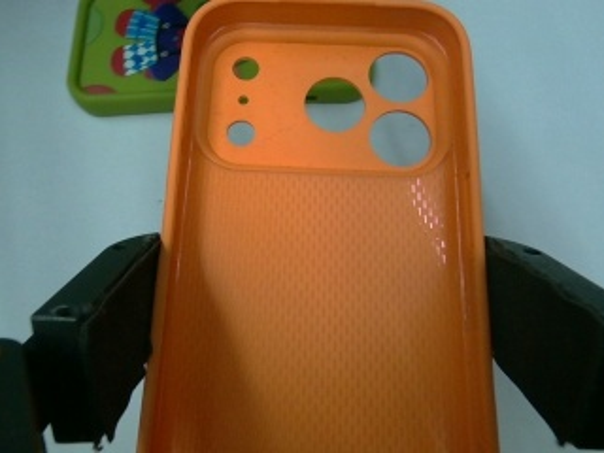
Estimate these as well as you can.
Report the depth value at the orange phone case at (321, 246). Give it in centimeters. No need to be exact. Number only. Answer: 9
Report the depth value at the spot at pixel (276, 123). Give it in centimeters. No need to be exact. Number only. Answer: 10
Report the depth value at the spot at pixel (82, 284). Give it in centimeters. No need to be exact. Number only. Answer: 6
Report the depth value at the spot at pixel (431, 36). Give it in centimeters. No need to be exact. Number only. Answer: 10
